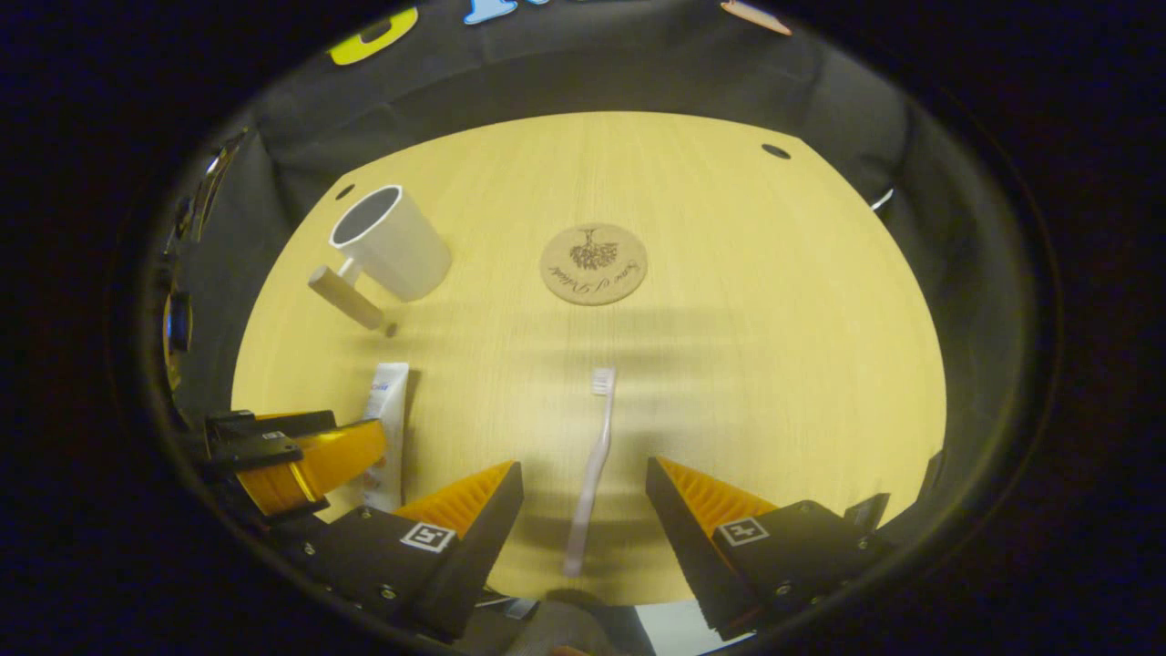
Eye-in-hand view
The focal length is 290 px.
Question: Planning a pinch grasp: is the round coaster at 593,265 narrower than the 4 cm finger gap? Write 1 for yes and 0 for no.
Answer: 0

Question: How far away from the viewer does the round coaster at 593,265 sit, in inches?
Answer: 8.7 in.

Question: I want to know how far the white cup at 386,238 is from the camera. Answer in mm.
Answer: 159 mm.

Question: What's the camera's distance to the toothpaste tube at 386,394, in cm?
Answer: 17.3 cm.

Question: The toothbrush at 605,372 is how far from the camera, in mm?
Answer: 188 mm.

